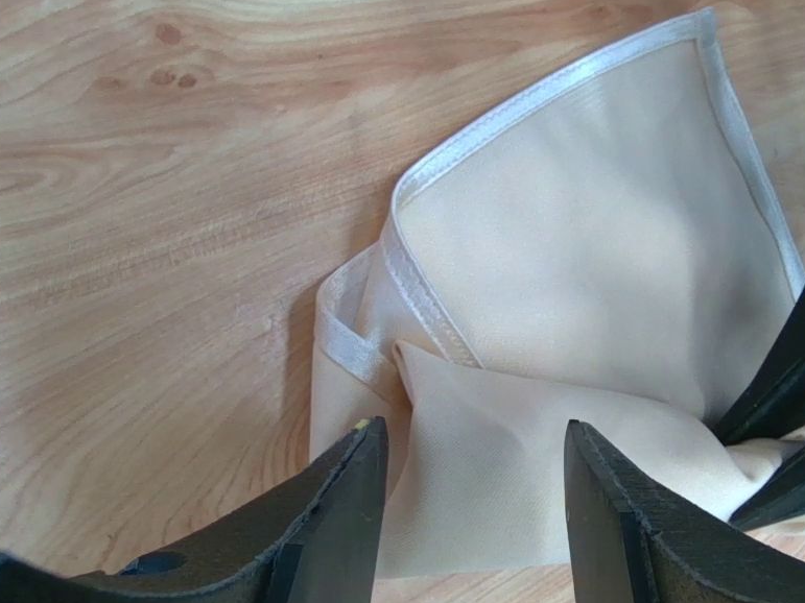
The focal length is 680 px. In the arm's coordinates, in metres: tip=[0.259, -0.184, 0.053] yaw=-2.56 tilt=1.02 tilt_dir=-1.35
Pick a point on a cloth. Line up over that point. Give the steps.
Cloth: pixel (573, 287)
Spot straight below the gripper: (408, 430)
Gap right in the picture ≈ 0.064 m
Gap up in the picture ≈ 0.045 m
Picture right, in the arm's axes = (cos(yaw), sin(yaw)) = (cos(-2.56), sin(-2.56)) = (-0.836, -0.549)
Picture up, in the arm's axes = (-sin(yaw), cos(yaw)) = (0.549, -0.836)
Move = gap right × picture right + gap up × picture up = 0.064 × (-0.836, -0.549) + 0.045 × (0.549, -0.836) = (-0.029, -0.073) m
Target = tip + move = (0.259, -0.184) + (-0.029, -0.073) = (0.230, -0.257) m
Length of the move = √((-0.029)² + (-0.073)²) = 0.079 m
Already lined up (within 0.02 m)? 0.079 ≥ 0.02, so no
